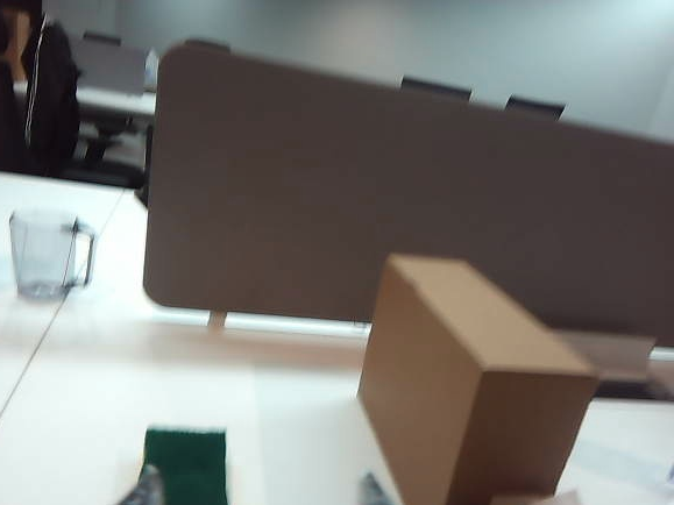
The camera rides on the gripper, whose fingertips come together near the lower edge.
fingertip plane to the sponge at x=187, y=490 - 0.21 m.
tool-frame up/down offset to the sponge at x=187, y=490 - Down: 0.26 m.
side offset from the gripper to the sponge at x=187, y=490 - Left: 0.09 m.
